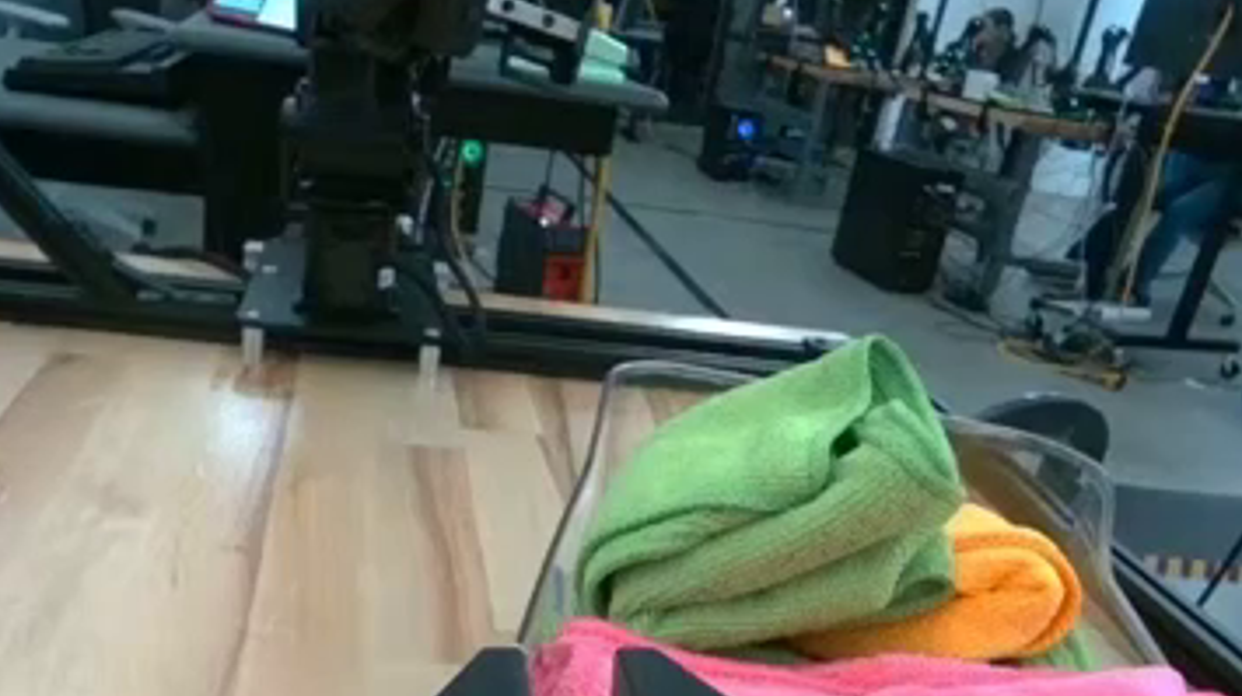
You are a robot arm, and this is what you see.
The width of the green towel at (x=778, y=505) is 10.0 cm.
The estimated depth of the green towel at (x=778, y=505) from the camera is 29.3 cm.
